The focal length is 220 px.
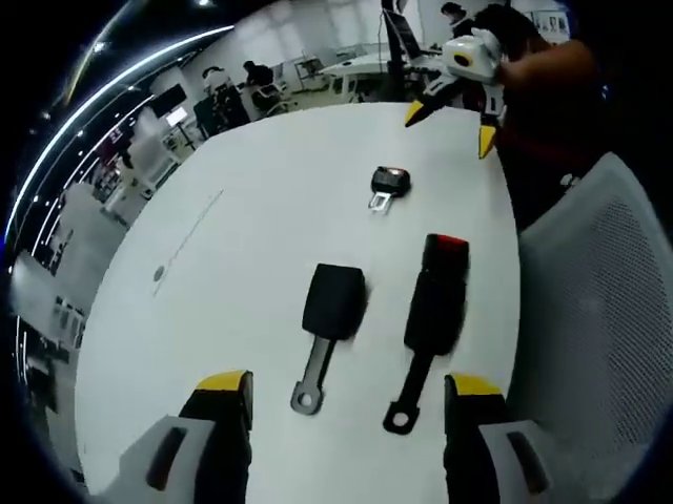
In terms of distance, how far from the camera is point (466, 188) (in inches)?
12.17

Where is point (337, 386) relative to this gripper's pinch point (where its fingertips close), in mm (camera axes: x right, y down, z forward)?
(-14, 63, 87)

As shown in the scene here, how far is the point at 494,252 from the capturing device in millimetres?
244

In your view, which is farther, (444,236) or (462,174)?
(462,174)

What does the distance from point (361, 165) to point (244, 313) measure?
1.046 ft

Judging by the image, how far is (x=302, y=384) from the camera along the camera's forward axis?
0.206 metres

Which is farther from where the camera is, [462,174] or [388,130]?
[388,130]

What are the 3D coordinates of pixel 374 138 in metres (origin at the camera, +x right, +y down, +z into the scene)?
(0.061, -0.288, 0.437)

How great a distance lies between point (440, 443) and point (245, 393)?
18.9 centimetres

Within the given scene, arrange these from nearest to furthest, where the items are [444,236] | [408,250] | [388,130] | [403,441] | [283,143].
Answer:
[403,441], [444,236], [408,250], [388,130], [283,143]

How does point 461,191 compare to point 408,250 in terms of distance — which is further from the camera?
point 461,191

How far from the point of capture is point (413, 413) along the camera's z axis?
0.174 m

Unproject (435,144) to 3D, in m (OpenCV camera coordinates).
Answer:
(0.185, -0.257, 0.390)

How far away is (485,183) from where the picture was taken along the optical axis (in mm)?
310

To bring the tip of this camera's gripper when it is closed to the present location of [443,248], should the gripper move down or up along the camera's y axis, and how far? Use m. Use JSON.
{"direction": "up", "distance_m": 0.079}

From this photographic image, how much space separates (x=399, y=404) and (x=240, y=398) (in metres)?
0.161

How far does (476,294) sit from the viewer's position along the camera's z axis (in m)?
0.223

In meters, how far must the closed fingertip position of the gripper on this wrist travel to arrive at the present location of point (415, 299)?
0.114

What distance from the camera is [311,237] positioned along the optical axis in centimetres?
31.0

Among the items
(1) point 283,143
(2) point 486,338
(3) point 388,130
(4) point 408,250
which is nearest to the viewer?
(2) point 486,338

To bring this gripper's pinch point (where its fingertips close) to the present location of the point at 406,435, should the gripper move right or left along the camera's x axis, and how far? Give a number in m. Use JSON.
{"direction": "right", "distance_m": 0.053}

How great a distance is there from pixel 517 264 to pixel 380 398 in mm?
234

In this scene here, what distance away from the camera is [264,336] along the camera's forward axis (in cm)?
24.4

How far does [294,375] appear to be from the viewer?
21.5 centimetres

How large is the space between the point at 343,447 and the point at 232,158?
2.360 feet

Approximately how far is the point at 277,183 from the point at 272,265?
19.9 centimetres

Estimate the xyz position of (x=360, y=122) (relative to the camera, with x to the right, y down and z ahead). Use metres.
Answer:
(0.034, -0.383, 0.500)
